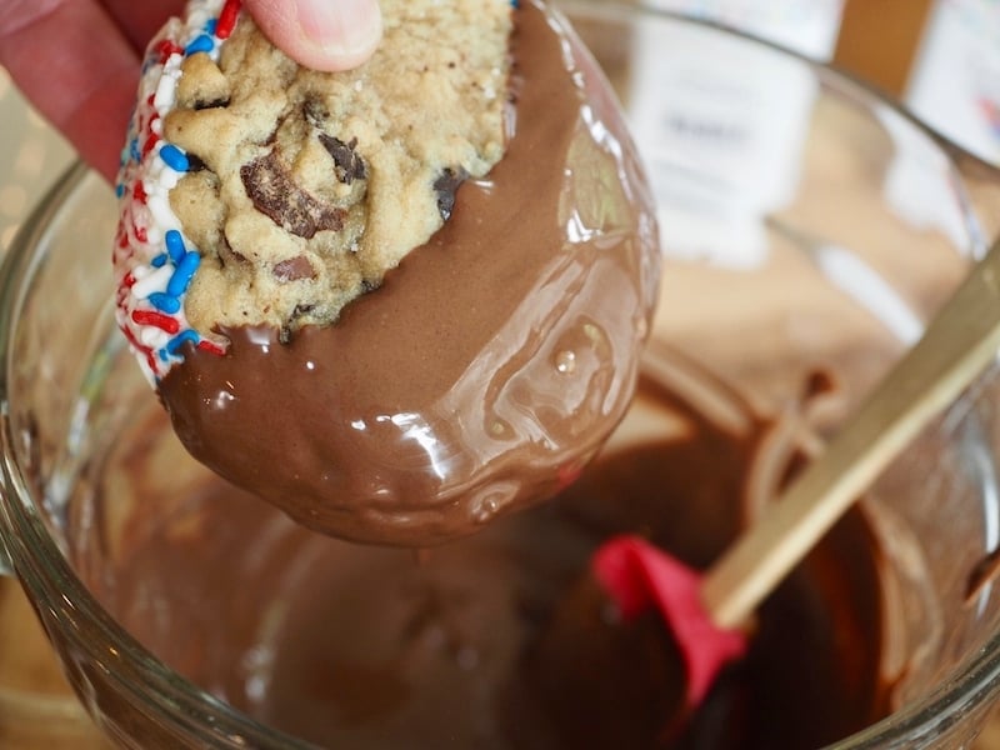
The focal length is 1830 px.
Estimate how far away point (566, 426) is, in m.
0.236
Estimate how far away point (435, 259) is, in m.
0.228
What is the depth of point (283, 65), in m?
0.235
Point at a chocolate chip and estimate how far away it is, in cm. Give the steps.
Location: (286, 199)
Endpoints: (243, 166), (335, 230)
Size in pixels = √((335 − 243)² + (230 − 166)²) = 112 px
Actual size ≈ 1.4 cm
Distance from the camera = focal length × actual size ÷ size in pixels = 1830 × 1.4 ÷ 112 = 22.9 cm
